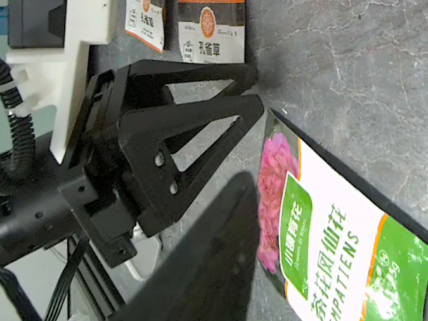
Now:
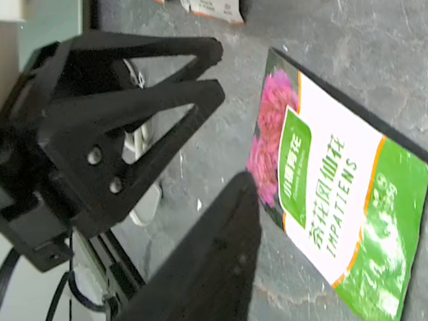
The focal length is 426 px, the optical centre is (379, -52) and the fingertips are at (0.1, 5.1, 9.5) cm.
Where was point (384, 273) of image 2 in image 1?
out of view
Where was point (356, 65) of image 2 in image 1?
[356, 136]
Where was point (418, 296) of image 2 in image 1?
out of view
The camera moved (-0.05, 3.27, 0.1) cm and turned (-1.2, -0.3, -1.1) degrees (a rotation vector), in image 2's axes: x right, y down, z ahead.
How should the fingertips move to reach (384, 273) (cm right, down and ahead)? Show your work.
Match in image 1: out of view, so can't triangulate
Depth: about 22.9 cm
Right of the camera: about 0.3 cm
Down from the camera: about 16.3 cm
Offset = (right, down, depth) - fingertips = (0.3, 16.3, 22.9) - (0.1, 5.1, 9.5) = (0.2, 11.2, 13.4) cm
Between the fingers? no
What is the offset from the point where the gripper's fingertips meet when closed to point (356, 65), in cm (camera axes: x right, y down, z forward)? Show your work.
Match in image 1: (356, 136)
Lens distortion: small, but non-square pixels can throw off triangulation
Depth: about 24.8 cm
Right of the camera: about -1.4 cm
Down from the camera: about 6.4 cm
Offset = (right, down, depth) - fingertips = (-1.4, 6.4, 24.8) - (0.1, 5.1, 9.5) = (-1.5, 1.3, 15.3) cm
Between the fingers? no
